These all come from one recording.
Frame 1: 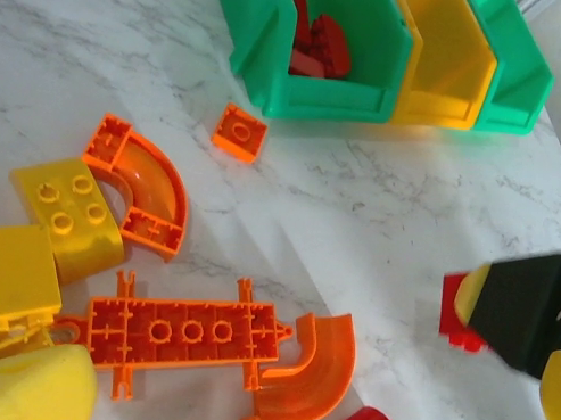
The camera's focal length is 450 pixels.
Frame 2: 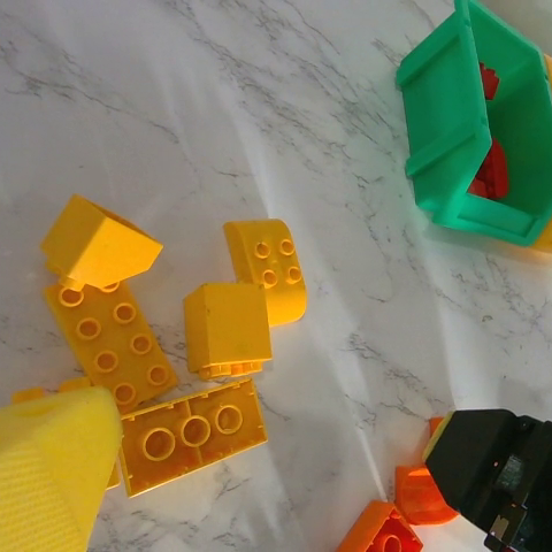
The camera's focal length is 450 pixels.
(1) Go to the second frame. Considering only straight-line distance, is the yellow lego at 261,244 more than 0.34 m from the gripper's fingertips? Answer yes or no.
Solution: no
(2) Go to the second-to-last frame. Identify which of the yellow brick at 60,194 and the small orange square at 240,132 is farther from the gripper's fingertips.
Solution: the small orange square
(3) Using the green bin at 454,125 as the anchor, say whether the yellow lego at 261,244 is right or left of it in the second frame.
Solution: left
